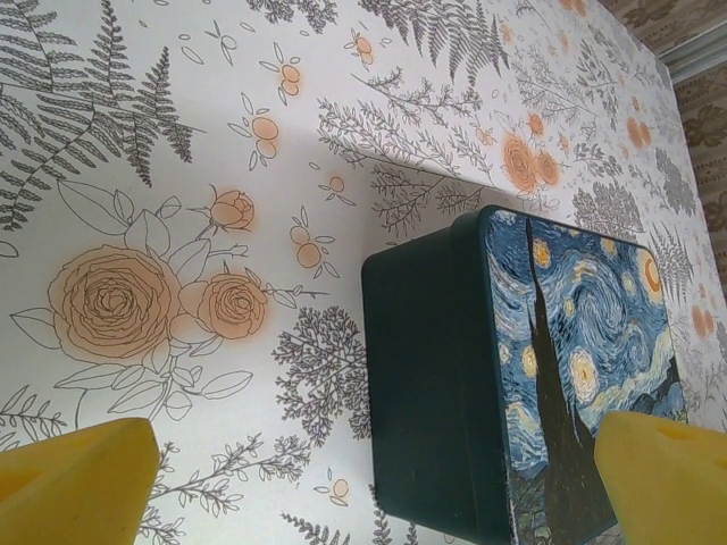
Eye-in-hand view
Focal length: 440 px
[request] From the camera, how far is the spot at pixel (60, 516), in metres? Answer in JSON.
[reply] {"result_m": 0.067}
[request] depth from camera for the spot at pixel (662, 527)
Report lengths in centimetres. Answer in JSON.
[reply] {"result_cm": 7.4}
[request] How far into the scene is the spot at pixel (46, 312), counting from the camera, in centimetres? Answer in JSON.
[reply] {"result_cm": 13.6}
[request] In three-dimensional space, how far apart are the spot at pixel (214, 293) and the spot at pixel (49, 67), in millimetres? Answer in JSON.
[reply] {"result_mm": 95}
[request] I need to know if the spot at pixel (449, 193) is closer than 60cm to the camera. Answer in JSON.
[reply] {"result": true}
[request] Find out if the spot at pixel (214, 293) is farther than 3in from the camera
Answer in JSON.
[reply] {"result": true}
